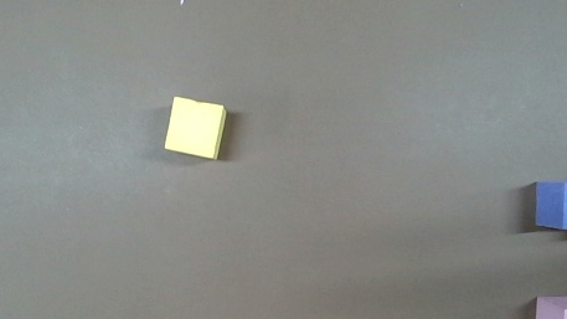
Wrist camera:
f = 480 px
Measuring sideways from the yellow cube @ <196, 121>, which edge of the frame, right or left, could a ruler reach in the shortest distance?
Left
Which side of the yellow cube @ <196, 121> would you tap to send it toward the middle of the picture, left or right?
Left
